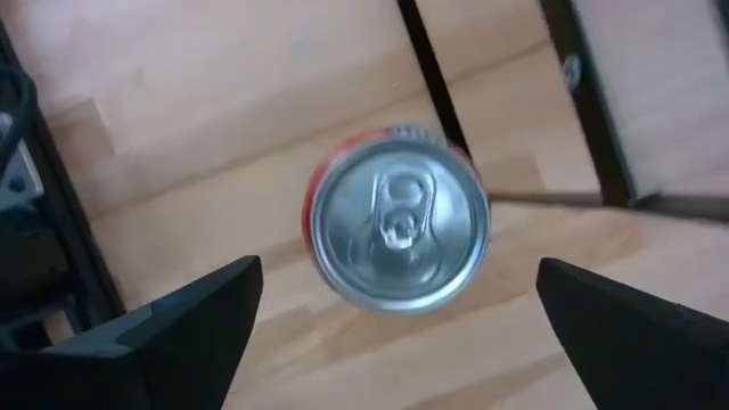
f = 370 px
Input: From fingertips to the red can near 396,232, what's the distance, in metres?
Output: 0.012
